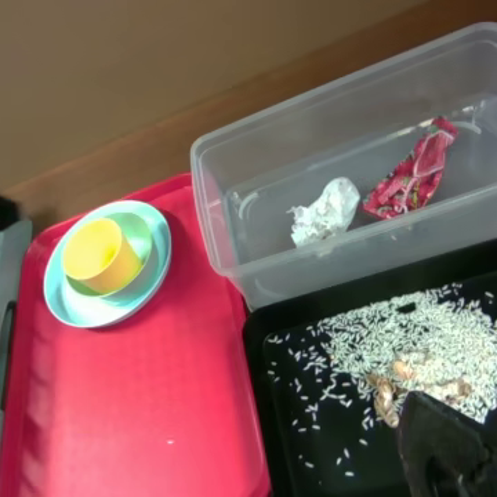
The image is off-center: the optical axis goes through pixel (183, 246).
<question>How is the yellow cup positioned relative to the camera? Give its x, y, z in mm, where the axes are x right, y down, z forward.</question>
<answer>(-88, 14, 472)</answer>
